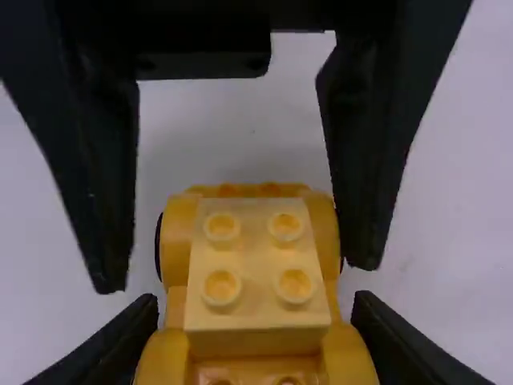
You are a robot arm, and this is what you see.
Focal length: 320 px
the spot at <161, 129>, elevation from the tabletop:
0.0 cm
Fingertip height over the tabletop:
1.8 cm
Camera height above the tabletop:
11.3 cm
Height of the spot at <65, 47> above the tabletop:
8.4 cm
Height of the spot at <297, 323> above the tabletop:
4.0 cm
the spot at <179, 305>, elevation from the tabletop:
2.5 cm
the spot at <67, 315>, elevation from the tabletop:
0.0 cm
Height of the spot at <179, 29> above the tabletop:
6.9 cm
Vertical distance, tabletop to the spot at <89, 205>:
5.7 cm
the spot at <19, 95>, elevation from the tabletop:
7.8 cm
